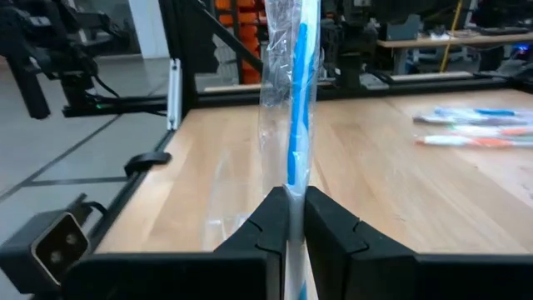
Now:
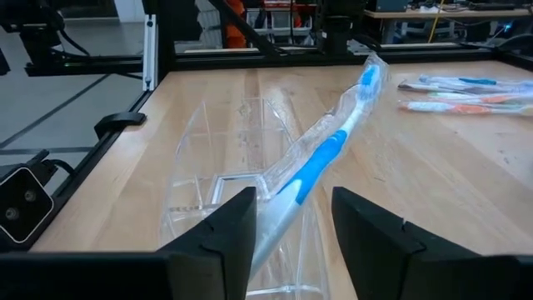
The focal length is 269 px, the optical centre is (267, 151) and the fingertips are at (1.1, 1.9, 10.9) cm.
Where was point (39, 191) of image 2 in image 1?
[79, 234]
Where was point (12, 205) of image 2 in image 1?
[56, 248]
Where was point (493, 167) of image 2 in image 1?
[517, 204]
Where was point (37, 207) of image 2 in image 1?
[75, 249]
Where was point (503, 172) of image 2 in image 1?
[528, 209]
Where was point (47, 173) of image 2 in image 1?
[84, 215]
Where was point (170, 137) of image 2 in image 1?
[194, 175]
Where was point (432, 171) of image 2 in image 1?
[454, 209]
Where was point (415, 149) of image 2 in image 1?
[435, 186]
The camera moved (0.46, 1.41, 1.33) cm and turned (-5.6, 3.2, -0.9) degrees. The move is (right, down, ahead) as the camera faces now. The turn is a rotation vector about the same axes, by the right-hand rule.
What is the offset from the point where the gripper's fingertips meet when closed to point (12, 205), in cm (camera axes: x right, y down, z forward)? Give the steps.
Match in image 1: (56, 248)
Lens distortion: small
Corrected for the turn = (56, 248) rotated by (5.6, -3.2, 0.9) degrees = (36, 220)
Disparity in x = 36 - 12 = 24 px
Pixels from centre = 36 - 267 = -231 px
Depth = (focal length * move right - pixels from centre * move ahead) / disparity = (269 * 0.46 - (-231) * 1.33) / 24 = (123.74 - (-307.23)) / 24 = 430.97 / 24 = 18.0 cm
Right of the camera ~ -17.3 cm
Down from the camera ~ 3.7 cm
From the fingertips = (right, down, depth) - fingertips = (-17.3, 3.7, 18.0) - (1.1, 1.9, 10.9) = (-18.4, 1.8, 7.1) cm
Would closing now pinch that exact spot? no
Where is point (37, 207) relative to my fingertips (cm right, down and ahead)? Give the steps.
Match in image 1: (75, 249)
Lens distortion: small
Corrected for the turn = (75, 249) rotated by (5.6, -3.2, 0.9) degrees = (56, 220)
Disparity in x = 56 - 37 = 19 px
Pixels from centre = 56 - 267 = -211 px
Depth = (focal length * move right - pixels from centre * move ahead) / disparity = (269 * 0.46 - (-211) * 1.33) / 19 = (123.74 - (-280.63)) / 19 = 404.37 / 19 = 21.3 cm
Right of the camera ~ -18.5 cm
Down from the camera ~ 4.6 cm
From the fingertips = (right, down, depth) - fingertips = (-18.5, 4.6, 21.3) - (1.1, 1.9, 10.9) = (-19.6, 2.7, 10.4) cm
Would closing now pinch that exact spot? no
